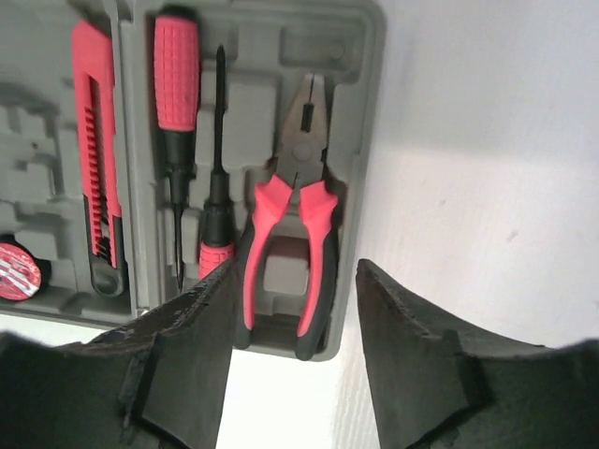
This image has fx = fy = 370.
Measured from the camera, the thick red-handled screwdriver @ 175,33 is 18 cm away.
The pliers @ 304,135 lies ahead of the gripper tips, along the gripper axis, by 7 cm.
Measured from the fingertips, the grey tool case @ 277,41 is 12 cm away.
